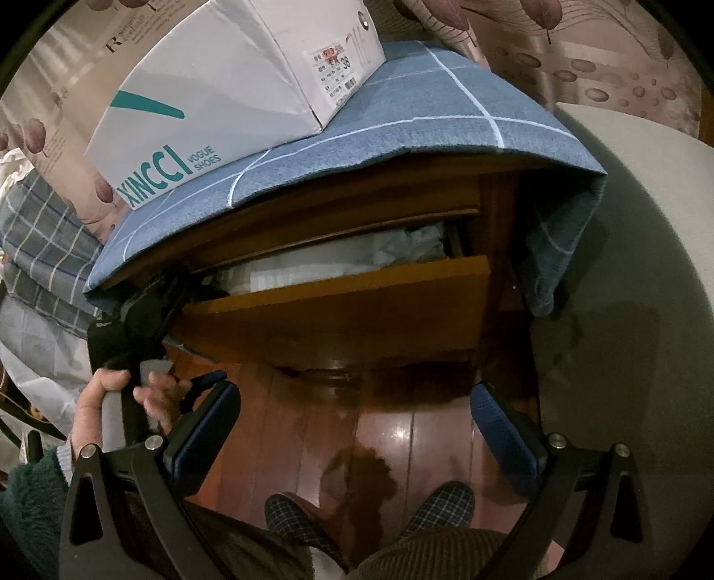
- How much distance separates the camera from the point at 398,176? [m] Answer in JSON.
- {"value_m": 0.121}
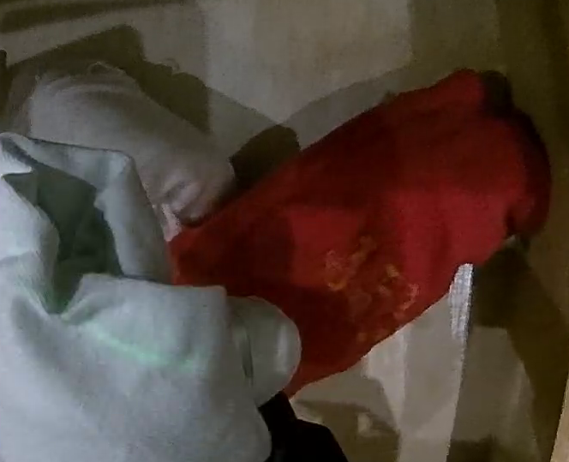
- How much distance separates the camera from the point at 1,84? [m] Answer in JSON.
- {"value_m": 0.221}
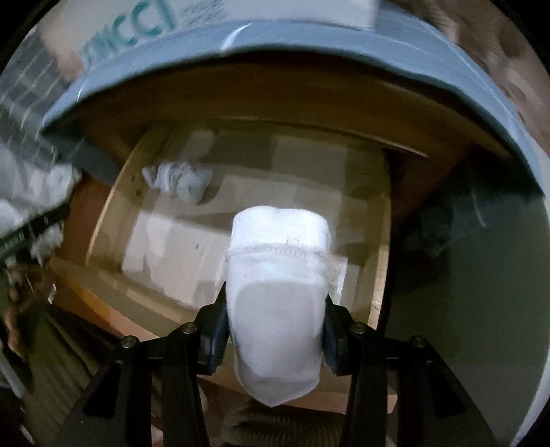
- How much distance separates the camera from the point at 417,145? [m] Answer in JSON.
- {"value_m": 0.126}
